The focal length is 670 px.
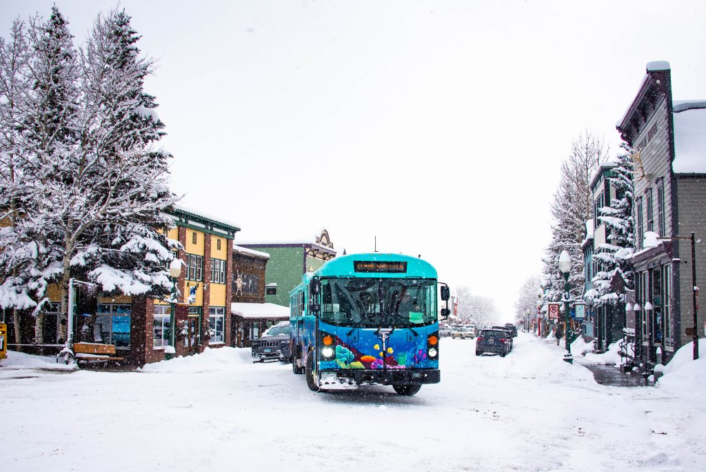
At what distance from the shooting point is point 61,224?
83.8 ft

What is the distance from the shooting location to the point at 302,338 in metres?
17.6

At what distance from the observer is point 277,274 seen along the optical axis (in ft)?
201

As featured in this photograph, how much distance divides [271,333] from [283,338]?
1360 mm

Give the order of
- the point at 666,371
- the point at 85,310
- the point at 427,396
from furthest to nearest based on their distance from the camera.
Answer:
1. the point at 85,310
2. the point at 666,371
3. the point at 427,396

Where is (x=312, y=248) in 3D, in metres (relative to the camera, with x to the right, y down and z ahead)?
(-3.69, 1.17, 61.41)

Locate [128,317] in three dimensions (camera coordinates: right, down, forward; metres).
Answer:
(-10.38, 3.78, 31.03)

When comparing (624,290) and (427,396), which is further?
(624,290)

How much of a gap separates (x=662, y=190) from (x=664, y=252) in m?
2.64

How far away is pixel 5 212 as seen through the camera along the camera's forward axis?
1074 inches

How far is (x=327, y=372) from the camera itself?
1348cm

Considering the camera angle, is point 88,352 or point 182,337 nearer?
point 88,352

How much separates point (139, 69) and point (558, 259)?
4235 cm

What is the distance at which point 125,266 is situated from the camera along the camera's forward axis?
28.0 m

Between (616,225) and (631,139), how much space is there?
3959 mm

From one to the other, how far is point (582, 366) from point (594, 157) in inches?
1131

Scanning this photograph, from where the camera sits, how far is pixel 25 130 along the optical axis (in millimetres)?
27312

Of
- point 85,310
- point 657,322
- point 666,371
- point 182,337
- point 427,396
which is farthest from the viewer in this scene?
point 182,337

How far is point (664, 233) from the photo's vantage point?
23672 millimetres

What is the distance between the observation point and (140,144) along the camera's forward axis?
28.5 m

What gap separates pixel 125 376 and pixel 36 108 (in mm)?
11999

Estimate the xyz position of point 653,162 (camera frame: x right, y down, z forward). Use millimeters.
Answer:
(11453, -2801, 25578)

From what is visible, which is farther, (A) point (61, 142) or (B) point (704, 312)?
(A) point (61, 142)
